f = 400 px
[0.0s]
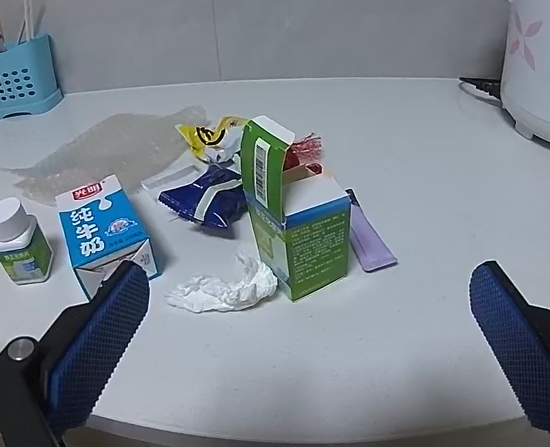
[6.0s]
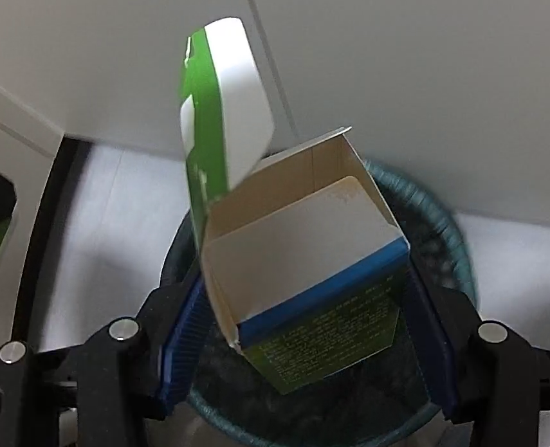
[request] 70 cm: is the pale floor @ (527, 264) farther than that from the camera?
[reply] no
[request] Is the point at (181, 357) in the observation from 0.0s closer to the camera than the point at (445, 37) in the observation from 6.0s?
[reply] no
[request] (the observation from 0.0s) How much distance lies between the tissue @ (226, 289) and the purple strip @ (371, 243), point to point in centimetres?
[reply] 12.1
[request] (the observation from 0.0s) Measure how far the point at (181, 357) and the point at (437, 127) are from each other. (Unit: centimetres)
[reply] 39.4
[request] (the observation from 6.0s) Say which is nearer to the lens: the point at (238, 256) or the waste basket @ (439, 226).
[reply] point at (238, 256)
